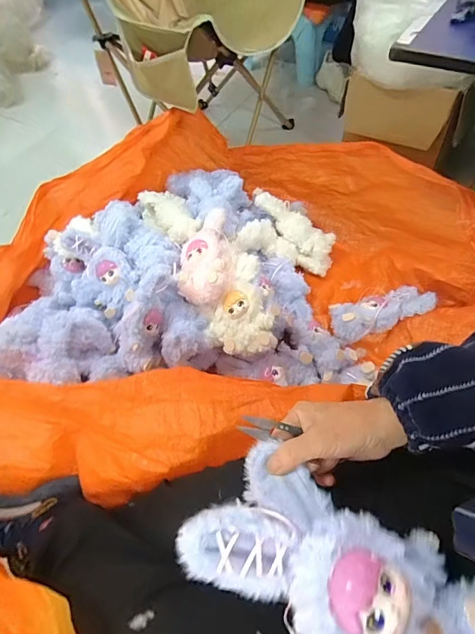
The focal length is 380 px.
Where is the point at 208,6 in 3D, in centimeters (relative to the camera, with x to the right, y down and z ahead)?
(-8.7, -92.4, 114.4)

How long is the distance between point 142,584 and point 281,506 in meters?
0.238

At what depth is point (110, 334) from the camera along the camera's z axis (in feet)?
2.533

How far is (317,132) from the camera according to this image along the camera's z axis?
1393 millimetres

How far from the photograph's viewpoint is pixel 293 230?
0.968 m

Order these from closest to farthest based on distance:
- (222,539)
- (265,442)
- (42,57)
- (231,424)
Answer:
(222,539) → (265,442) → (231,424) → (42,57)

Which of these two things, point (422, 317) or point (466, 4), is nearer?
point (466, 4)

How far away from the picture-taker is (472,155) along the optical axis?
1.370 meters

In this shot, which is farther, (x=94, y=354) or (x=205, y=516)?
(x=94, y=354)

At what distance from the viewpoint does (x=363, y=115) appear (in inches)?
39.77

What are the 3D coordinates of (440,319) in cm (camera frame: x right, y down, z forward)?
(42.6, 0.5, 80.6)

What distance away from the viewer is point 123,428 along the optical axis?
1.641ft

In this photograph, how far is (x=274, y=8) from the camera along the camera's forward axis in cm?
111.7

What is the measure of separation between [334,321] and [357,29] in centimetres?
71.9

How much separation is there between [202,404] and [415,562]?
10.96 inches

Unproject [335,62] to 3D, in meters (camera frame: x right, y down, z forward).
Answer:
(0.350, -0.914, 1.380)

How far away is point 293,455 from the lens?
330mm

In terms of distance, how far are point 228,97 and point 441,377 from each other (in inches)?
56.29

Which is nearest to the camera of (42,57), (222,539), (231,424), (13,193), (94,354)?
(222,539)

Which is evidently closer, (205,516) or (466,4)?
(205,516)

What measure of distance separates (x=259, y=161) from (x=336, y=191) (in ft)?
0.872

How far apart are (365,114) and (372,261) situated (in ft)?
1.306

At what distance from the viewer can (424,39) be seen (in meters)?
0.506
